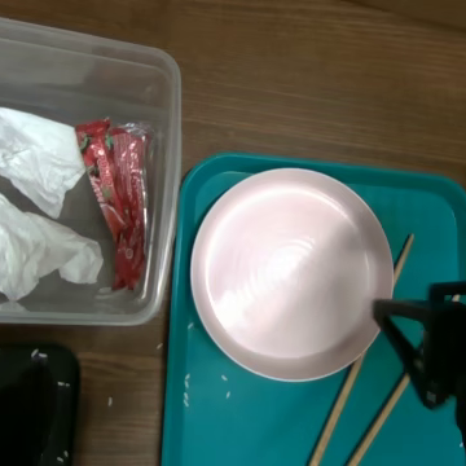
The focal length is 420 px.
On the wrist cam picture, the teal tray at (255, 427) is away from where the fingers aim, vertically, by 24 cm down.
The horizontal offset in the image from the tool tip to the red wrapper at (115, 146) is 11 cm to the left.
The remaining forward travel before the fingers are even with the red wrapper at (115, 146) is 26 cm.
